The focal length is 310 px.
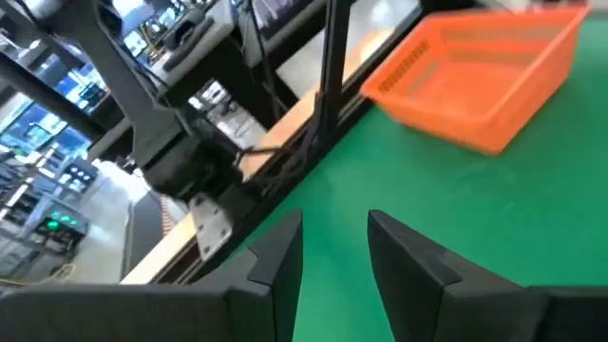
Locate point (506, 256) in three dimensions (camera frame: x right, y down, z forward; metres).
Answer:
(0.134, 0.056, 0.204)

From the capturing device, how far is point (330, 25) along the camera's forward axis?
379 millimetres

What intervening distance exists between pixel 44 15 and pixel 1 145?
15.119ft

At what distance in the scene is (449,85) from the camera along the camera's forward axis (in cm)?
33.8

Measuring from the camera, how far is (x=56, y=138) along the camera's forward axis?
396.9cm

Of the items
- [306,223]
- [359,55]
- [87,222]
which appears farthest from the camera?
[87,222]

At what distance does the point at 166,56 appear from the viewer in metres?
0.707

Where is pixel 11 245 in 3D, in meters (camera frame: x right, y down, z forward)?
(-3.120, 0.764, 3.225)

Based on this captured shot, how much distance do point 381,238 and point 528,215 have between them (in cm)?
18.2

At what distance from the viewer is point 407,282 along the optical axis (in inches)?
2.91

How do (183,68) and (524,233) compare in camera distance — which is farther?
(183,68)

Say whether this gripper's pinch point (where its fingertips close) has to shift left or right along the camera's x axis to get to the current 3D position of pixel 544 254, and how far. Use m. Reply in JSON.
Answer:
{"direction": "right", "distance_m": 0.141}

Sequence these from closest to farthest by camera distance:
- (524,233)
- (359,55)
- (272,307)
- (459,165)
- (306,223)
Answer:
(272,307)
(524,233)
(459,165)
(306,223)
(359,55)

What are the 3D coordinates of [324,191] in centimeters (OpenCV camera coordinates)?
(2.1, 2.1, 35.6)

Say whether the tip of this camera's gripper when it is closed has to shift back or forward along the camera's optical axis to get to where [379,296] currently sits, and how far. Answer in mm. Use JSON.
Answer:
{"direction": "forward", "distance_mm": 130}

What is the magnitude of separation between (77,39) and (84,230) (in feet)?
13.944

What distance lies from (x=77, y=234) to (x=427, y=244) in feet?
15.030

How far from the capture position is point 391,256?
0.083m

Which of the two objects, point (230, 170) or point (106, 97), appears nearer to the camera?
point (230, 170)

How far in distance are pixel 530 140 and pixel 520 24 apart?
0.102 metres

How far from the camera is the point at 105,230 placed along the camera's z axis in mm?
3251

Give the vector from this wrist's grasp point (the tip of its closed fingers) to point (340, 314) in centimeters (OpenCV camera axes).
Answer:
(1.8, 9.7, 14.1)

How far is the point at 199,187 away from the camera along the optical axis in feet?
1.195

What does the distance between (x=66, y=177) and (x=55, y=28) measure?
4617 millimetres

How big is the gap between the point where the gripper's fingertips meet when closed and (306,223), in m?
0.236

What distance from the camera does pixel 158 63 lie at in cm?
70.8

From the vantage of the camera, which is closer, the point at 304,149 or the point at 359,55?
the point at 304,149
